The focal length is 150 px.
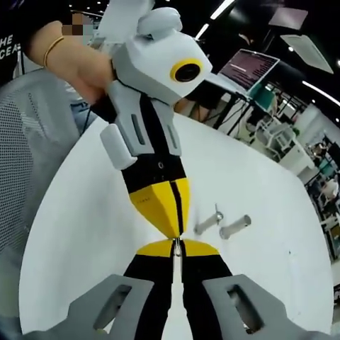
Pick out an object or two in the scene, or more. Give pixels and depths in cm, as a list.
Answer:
- white counter (98, 234): 17.6 cm

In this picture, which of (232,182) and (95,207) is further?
(232,182)

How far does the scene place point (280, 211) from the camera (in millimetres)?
387

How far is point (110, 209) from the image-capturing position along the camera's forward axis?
20.9 cm

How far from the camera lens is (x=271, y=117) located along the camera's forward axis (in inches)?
123.38

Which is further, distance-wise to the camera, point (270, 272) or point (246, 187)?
point (246, 187)

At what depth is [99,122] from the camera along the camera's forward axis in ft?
1.077

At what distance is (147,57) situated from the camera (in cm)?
8.3

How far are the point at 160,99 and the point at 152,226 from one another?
17.7cm

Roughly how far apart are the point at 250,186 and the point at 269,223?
4.95 inches

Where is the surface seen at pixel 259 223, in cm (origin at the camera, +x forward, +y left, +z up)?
(31.2, -22.5, -13.3)

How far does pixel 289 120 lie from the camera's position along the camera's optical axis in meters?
4.330

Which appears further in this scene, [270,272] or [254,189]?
[254,189]

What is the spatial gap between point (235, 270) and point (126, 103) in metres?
0.295

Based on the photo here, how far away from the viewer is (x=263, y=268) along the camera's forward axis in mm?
226

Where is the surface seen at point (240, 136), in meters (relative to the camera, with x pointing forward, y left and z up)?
(2.317, -1.197, 0.577)

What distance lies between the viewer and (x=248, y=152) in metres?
0.564

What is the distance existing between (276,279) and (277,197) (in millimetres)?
311
